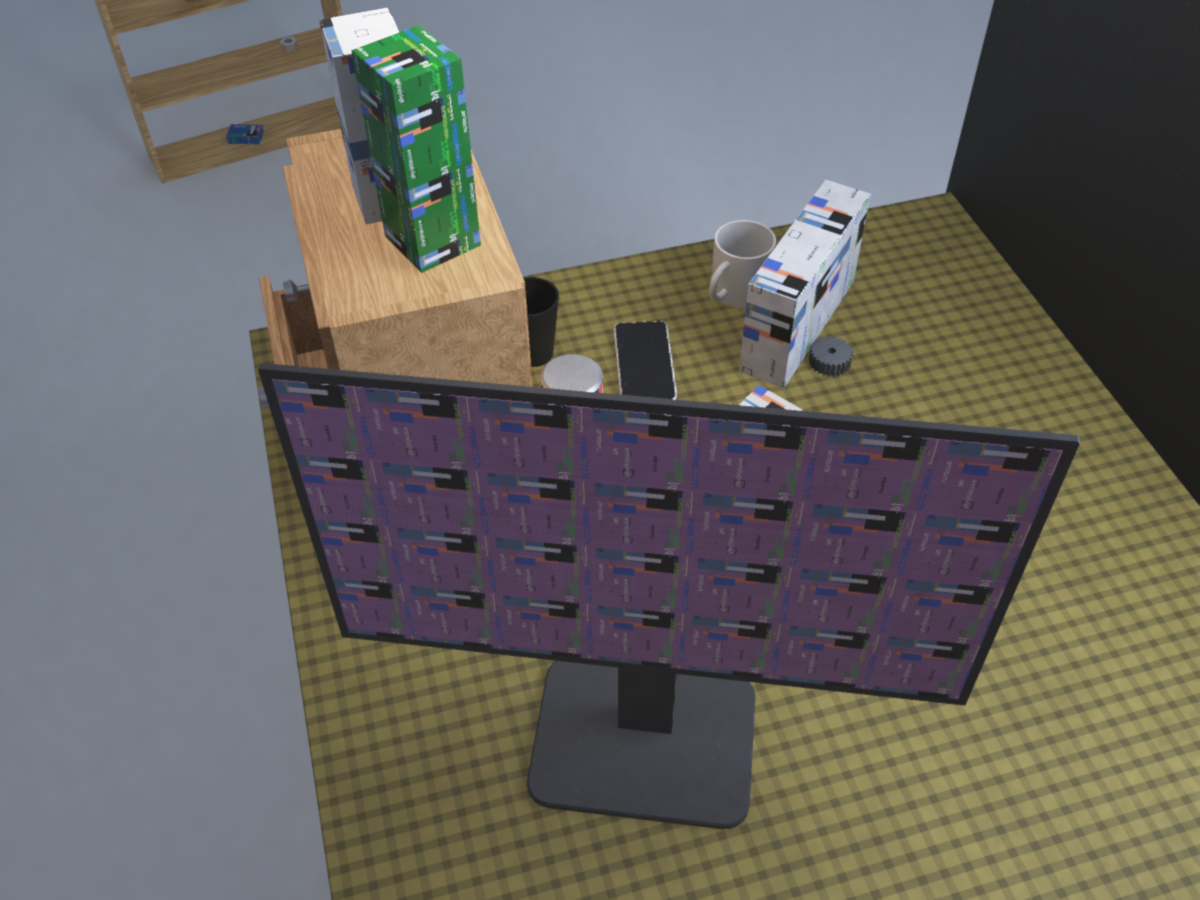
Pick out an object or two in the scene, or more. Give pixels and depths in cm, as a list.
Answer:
- phone (644,360): 158.2 cm
- box (802,283): 146.2 cm

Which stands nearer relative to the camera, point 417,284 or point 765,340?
point 417,284

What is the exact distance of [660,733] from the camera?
122.6cm

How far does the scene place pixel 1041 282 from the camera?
5.388 feet

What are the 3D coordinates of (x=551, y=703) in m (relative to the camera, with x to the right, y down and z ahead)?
(-0.050, 0.262, 1.250)

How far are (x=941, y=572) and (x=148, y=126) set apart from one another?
10.144 feet

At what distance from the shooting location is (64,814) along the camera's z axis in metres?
2.072

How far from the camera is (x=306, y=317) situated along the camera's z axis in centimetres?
154.0

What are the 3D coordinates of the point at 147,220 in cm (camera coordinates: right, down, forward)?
(-117.9, -59.8, 314.4)

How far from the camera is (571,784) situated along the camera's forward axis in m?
1.190

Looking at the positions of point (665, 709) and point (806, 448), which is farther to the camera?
point (665, 709)

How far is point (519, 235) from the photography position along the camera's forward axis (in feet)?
10.134

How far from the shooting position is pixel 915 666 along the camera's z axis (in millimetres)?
1055

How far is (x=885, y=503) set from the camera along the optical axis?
2.941 feet

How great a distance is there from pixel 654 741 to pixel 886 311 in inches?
28.79

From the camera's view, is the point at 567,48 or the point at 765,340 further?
the point at 567,48

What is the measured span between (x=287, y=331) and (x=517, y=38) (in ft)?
8.292

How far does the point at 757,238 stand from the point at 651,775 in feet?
2.585
